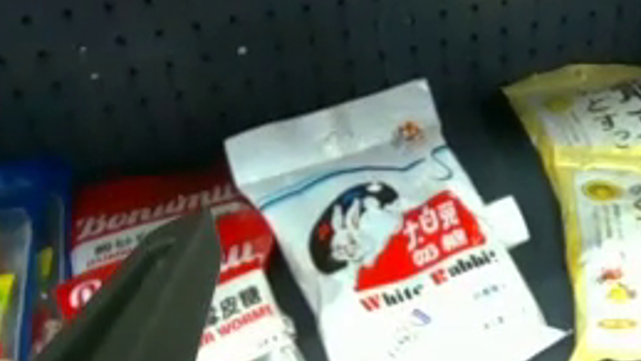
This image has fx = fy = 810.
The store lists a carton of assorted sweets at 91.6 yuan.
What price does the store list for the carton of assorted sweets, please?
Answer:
91.6 yuan
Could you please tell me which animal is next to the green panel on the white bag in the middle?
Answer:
The panel on that white bag is red, not green, and the animal beside it is a rabbit.
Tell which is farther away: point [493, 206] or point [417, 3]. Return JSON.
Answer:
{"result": "point [417, 3]"}
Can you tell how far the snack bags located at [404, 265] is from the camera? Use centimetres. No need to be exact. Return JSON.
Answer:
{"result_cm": 47}
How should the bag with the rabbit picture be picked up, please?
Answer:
Gently, by its top edge
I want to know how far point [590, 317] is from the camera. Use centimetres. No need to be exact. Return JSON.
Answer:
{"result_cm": 44}
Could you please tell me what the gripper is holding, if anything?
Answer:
Nothing that can be seen
